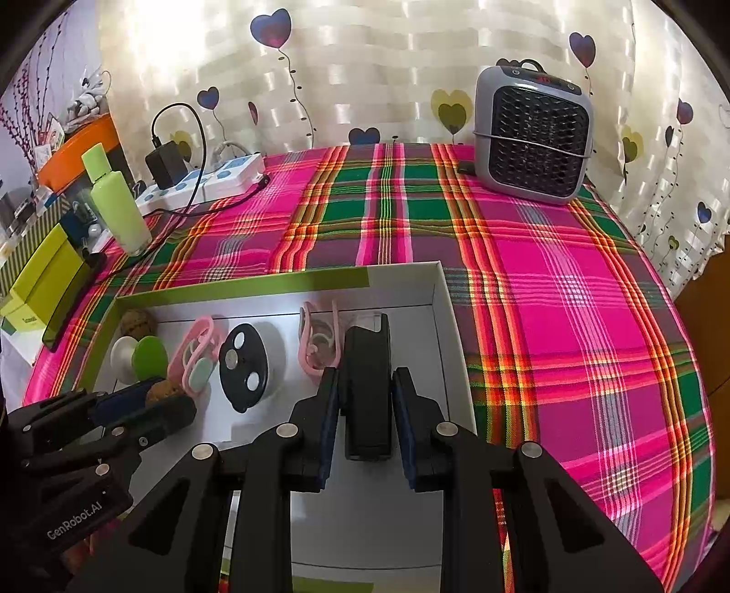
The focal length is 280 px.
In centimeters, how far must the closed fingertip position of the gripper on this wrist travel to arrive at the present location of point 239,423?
7.3

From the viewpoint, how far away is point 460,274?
0.182 m

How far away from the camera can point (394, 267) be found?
142mm

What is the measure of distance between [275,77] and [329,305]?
382mm

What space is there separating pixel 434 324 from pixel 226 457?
12.4cm

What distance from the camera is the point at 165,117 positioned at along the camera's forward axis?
13.34 inches

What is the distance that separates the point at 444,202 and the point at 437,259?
0.081 m

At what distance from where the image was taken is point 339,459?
117mm

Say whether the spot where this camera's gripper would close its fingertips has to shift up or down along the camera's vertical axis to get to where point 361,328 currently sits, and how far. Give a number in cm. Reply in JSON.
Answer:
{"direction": "up", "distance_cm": 2.6}

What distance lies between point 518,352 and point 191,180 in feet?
1.413

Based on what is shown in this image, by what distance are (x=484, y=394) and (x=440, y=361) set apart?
0.030 metres

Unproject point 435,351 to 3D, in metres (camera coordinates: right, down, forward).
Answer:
(0.039, 0.024, 0.146)

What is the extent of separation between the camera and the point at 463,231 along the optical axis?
21.0 centimetres

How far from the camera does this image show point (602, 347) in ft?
0.431

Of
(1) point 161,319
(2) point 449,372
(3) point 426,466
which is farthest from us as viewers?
(1) point 161,319

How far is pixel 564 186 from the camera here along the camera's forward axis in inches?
7.86

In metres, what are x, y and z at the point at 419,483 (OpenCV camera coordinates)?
(0.016, 0.049, 0.066)

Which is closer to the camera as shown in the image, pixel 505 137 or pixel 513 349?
pixel 513 349

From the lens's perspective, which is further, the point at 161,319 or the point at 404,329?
the point at 161,319

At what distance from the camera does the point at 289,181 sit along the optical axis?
303 millimetres

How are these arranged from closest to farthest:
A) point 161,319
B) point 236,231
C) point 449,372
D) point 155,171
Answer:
point 449,372 < point 161,319 < point 236,231 < point 155,171

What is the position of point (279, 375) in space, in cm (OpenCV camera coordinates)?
(-4.6, 3.8, 14.7)

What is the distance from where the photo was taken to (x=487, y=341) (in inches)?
5.81

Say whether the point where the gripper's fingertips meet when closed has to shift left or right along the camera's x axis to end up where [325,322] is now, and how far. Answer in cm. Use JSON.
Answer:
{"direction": "left", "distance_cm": 2.2}

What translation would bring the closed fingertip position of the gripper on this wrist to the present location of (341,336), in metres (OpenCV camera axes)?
(-0.012, -0.020, 0.020)

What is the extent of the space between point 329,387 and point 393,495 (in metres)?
0.060

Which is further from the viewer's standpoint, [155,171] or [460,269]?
[155,171]
